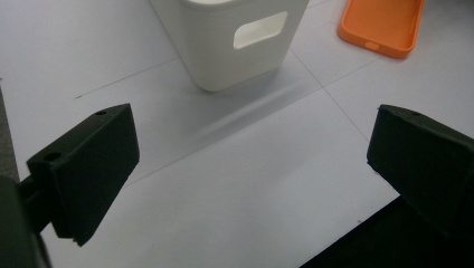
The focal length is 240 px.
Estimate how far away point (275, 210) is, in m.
0.17
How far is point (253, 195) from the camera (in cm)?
17.7
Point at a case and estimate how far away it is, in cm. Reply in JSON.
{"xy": [384, 26], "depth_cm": 25.7}
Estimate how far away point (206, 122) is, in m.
0.20
